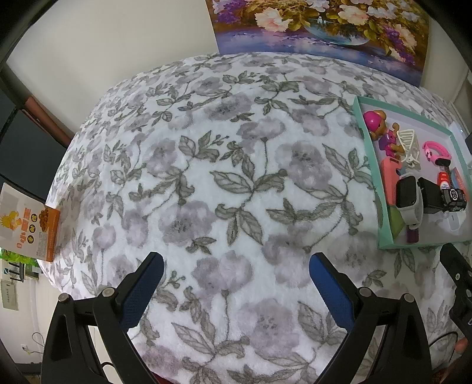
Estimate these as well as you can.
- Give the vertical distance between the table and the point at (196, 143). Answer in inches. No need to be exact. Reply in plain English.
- Its height is 0 inches.
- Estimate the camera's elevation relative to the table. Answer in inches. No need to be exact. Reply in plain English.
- The camera is at 8 inches.
